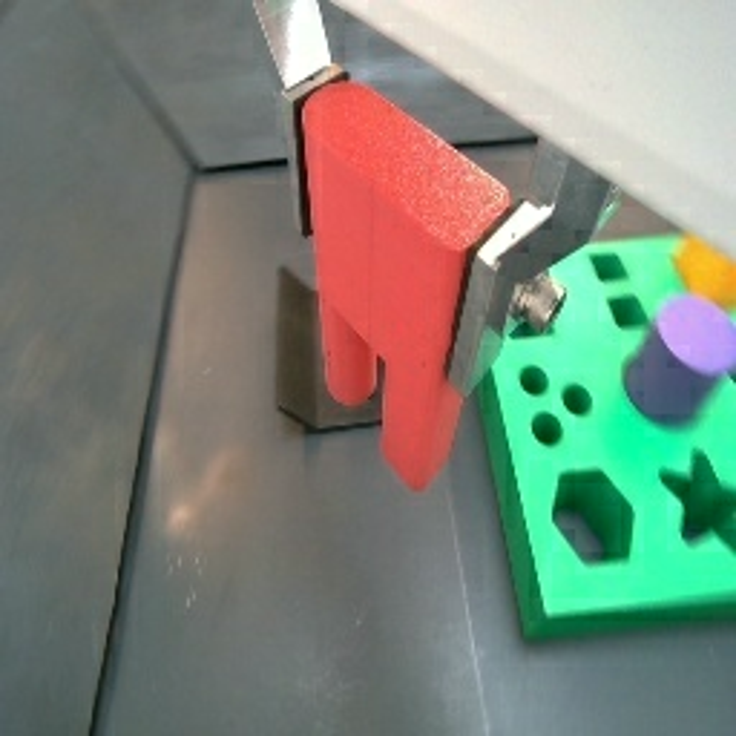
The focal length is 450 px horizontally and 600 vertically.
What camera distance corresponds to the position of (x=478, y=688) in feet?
0.954

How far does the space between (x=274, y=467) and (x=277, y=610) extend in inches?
3.39

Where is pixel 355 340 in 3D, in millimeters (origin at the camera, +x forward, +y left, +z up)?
(183, 2, 9)

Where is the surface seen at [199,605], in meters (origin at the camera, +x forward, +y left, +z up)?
(0.322, 0.115, -0.127)

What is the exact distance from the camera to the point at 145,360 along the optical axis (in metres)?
0.404

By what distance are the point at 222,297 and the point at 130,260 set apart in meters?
0.090

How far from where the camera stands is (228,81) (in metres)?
0.538

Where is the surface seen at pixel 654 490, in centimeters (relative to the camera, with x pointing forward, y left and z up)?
(29.4, -19.4, -5.9)

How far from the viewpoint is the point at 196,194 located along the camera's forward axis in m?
0.536

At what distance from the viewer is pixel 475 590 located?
1.045 ft

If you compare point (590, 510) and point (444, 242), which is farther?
point (590, 510)

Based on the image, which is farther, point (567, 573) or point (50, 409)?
point (50, 409)

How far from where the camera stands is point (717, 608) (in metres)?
0.281

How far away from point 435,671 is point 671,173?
0.953 feet

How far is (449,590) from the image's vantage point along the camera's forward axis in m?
0.319

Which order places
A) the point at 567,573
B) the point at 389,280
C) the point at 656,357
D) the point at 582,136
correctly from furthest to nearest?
the point at 656,357, the point at 567,573, the point at 389,280, the point at 582,136

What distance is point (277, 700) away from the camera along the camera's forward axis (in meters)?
0.292

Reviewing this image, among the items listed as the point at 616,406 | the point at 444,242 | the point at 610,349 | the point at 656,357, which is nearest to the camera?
the point at 444,242

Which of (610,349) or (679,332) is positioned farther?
(610,349)

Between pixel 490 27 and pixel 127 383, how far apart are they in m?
0.384

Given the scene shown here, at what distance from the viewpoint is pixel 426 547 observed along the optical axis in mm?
334

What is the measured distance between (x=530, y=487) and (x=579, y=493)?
5.1 cm

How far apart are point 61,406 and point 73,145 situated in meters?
0.221
